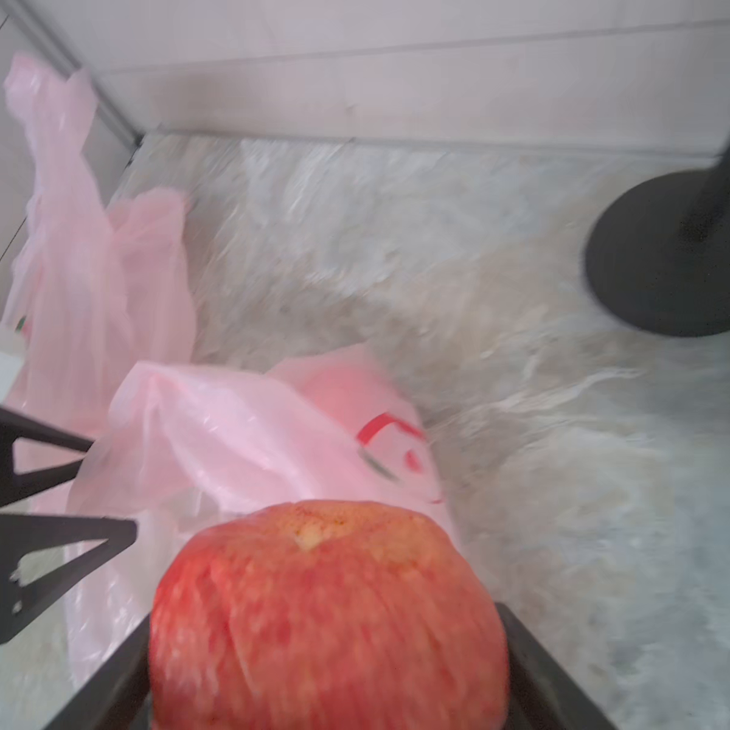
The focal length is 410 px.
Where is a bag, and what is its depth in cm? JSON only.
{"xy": [86, 297], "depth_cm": 36.7}
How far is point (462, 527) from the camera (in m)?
0.288
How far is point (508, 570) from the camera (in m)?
0.268
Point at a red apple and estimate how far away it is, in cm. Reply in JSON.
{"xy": [325, 617], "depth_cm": 6.5}
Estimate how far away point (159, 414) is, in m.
0.247
